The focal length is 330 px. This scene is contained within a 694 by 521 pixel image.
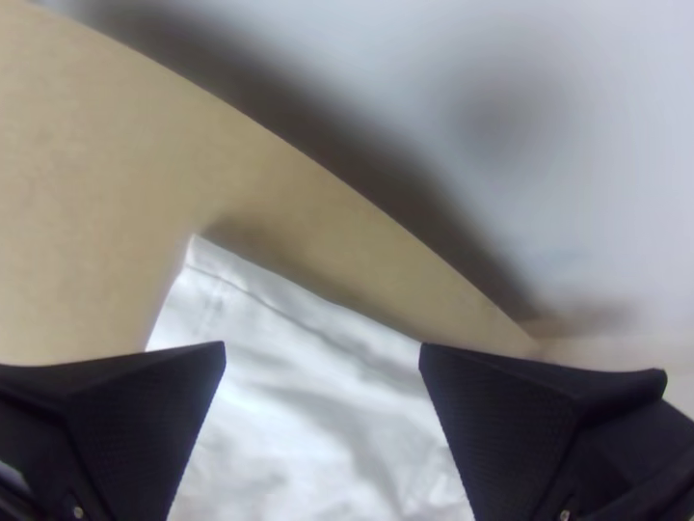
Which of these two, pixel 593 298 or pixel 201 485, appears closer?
pixel 201 485

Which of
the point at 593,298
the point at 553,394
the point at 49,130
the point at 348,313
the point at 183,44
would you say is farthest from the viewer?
the point at 593,298

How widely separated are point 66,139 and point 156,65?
0.243 ft

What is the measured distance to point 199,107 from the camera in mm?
173

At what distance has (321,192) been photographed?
0.23m

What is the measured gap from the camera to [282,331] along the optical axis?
0.634ft

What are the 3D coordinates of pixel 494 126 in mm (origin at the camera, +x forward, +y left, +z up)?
(345, -178, 158)

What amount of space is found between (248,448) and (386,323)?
13.6 cm

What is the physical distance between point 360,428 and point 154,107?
0.26 meters

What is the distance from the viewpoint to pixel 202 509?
13.9 centimetres

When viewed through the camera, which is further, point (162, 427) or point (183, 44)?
point (183, 44)

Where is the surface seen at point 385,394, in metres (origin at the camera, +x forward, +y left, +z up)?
(0.242, -0.031, -0.103)

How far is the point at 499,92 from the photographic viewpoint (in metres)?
0.30

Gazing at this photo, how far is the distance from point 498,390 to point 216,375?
85mm

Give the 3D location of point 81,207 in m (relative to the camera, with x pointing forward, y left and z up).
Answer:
(0.125, 0.131, 0.027)

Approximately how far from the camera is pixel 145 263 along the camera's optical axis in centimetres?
14.6

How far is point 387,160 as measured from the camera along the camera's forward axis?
45.8cm

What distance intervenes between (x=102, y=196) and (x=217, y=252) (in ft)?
0.23

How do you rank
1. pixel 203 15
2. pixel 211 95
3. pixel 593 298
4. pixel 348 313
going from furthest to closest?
pixel 593 298
pixel 203 15
pixel 348 313
pixel 211 95

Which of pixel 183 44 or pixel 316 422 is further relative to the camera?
pixel 183 44

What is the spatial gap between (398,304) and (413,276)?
30mm

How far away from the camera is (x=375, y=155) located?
45.3 centimetres

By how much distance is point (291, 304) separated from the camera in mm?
200
